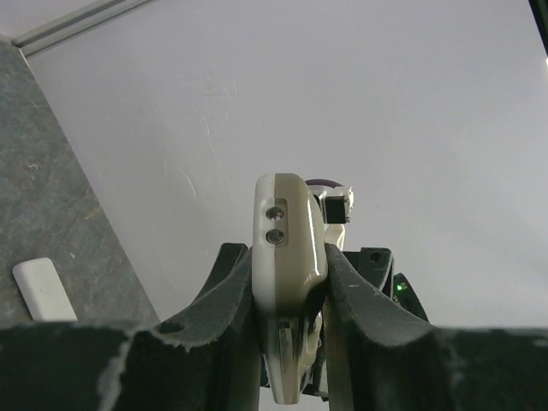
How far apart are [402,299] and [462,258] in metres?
0.53

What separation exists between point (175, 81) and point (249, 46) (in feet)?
0.52

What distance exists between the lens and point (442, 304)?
2.545 feet

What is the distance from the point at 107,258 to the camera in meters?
0.67

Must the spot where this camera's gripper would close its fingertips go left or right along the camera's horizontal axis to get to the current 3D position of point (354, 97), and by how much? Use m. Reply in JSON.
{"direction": "right", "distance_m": 0.153}

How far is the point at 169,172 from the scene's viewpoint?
0.76 m

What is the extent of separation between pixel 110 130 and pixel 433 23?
66.3 centimetres

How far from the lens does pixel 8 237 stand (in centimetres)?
48.5

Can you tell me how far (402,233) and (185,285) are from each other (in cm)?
46.5

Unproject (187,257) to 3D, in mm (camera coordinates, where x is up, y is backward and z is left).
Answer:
(-107, -775, 176)

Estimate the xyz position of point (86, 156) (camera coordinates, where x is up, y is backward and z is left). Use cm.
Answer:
(9.5, -73.8, 36.1)

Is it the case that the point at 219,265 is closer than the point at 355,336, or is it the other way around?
the point at 355,336

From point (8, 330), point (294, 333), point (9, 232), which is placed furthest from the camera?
point (9, 232)

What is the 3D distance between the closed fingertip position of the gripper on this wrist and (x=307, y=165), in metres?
0.61

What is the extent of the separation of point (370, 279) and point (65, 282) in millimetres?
474

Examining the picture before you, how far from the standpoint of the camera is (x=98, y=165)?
74.8 cm

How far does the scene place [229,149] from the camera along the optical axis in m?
0.75

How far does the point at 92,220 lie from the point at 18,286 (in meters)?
0.23

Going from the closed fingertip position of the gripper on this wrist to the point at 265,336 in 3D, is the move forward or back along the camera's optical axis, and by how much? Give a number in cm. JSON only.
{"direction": "back", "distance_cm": 4.1}

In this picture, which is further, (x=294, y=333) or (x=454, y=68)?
(x=454, y=68)

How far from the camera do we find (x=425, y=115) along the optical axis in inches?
28.36

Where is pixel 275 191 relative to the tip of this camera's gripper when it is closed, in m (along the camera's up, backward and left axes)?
(0.023, 0.033, 0.008)

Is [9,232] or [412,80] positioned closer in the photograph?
[9,232]

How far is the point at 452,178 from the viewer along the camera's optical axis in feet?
2.41

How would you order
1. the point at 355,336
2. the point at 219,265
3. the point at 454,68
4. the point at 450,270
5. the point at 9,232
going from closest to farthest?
the point at 355,336, the point at 219,265, the point at 9,232, the point at 454,68, the point at 450,270

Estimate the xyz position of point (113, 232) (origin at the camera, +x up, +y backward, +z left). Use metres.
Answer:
(-0.052, -0.726, 0.305)

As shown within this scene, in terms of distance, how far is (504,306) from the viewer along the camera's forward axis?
770mm
